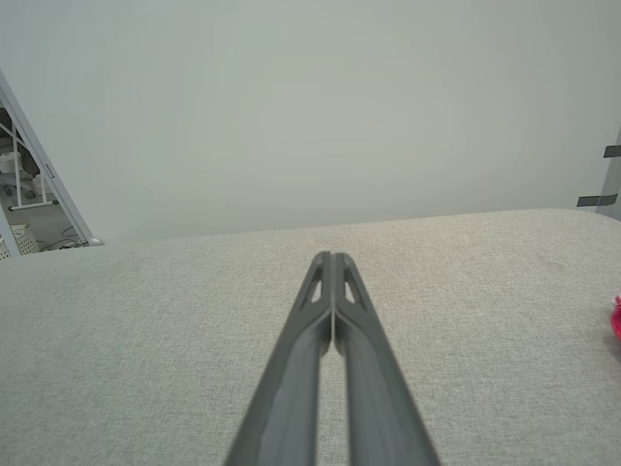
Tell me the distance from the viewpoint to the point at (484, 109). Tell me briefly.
I'd estimate 20.5 inches.

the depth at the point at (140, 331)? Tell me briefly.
Around 12.4 inches.

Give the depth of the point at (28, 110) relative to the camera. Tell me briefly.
About 27.6 inches from the camera.

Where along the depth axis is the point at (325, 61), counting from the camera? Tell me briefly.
Depth: 21.0 inches.

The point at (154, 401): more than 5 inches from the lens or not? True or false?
True

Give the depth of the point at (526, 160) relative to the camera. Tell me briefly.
Maybe 21.5 inches.

